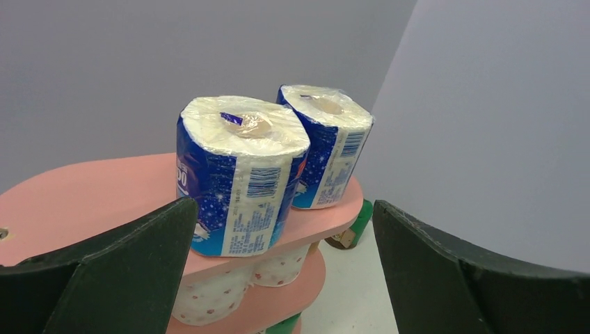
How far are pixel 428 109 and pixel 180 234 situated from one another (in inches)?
30.43

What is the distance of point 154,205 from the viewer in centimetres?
29.8

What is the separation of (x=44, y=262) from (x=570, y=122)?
0.781 meters

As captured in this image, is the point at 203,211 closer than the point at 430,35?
Yes

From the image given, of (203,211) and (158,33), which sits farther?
(158,33)

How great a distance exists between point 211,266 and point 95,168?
181 millimetres

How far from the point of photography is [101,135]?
1.494 ft

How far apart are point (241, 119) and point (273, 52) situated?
381mm

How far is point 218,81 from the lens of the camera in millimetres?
533

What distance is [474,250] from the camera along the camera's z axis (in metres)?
0.085

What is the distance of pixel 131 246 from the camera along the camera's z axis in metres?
0.093

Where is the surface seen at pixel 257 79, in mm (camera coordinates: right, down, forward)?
(-69, -177, 586)

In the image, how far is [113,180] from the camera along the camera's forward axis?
1.031 feet

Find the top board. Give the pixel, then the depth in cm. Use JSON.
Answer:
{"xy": [90, 195], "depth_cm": 29.1}

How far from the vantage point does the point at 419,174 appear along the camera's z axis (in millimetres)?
821

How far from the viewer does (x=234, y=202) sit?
0.743ft

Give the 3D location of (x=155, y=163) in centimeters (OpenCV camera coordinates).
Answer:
(-16.3, -0.9, 35.4)

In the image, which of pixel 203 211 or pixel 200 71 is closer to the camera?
pixel 203 211
